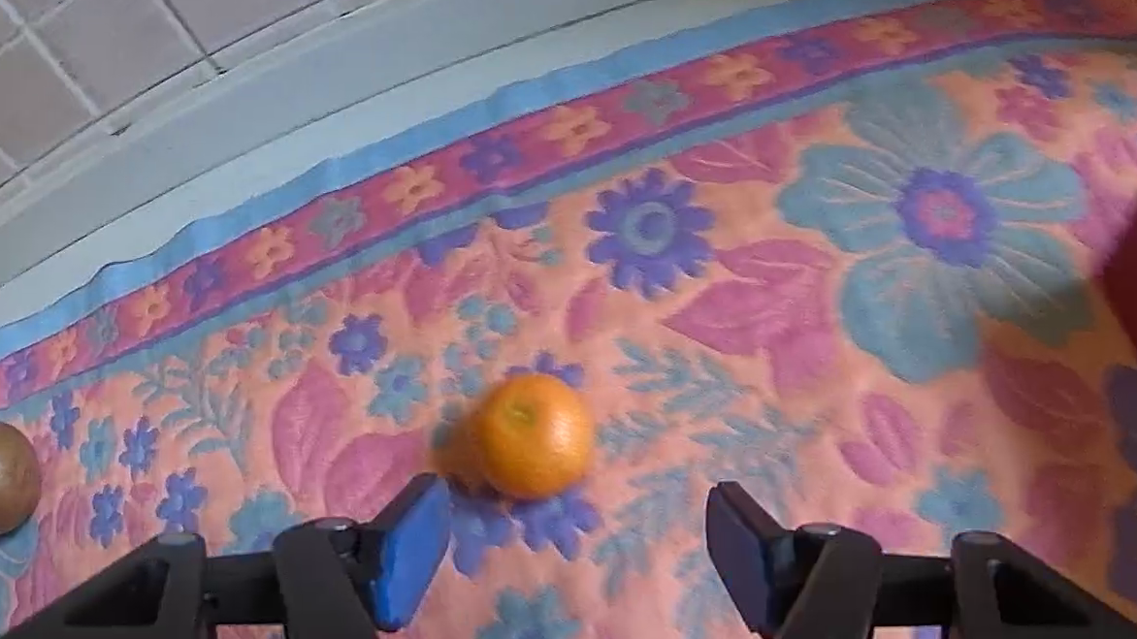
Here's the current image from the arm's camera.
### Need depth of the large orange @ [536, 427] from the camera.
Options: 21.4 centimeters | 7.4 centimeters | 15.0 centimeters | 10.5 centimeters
21.4 centimeters

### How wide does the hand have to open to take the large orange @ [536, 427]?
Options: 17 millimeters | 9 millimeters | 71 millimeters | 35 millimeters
35 millimeters

